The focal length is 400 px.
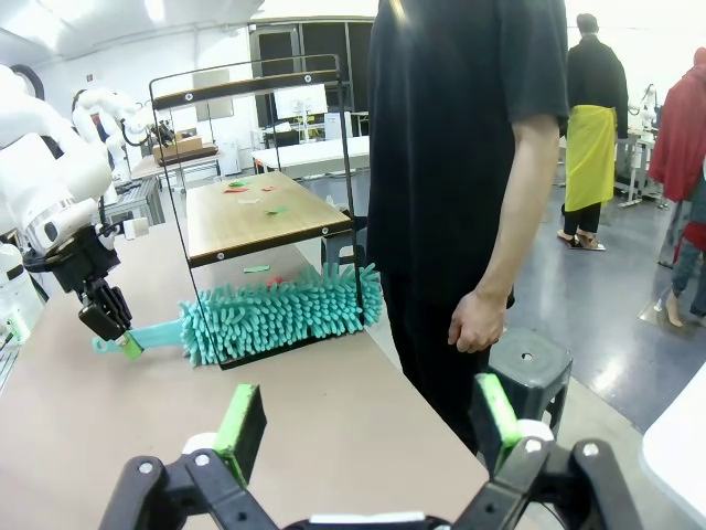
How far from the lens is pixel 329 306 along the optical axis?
1.813ft

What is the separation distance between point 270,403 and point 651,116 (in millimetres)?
5415

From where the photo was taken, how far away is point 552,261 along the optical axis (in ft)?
8.943

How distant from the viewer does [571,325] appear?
200.7cm

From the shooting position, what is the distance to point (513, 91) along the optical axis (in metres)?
0.453

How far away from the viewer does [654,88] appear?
3.405 m

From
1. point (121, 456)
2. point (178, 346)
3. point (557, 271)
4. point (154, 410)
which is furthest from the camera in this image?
point (557, 271)

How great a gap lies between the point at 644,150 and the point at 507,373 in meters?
4.712

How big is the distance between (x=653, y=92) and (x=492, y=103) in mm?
5003

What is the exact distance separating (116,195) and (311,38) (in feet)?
20.082

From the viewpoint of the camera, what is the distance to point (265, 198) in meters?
0.629

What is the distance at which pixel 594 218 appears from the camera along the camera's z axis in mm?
2803

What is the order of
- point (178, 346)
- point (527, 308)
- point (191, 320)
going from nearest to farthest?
point (191, 320) < point (178, 346) < point (527, 308)

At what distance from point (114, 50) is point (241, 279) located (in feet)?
21.688

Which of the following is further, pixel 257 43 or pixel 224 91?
pixel 257 43

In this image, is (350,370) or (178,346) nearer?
(350,370)

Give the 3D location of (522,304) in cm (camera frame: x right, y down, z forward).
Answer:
(102.8, 16.9, 226.1)

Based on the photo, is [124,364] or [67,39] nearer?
[124,364]

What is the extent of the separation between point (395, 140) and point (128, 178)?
276.7 cm

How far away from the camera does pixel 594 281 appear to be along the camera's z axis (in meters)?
2.408

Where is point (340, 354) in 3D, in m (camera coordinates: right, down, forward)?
(-0.017, 0.103, 0.514)

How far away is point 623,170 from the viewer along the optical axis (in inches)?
166.61

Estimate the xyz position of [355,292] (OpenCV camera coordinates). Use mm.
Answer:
(4, 22, 570)
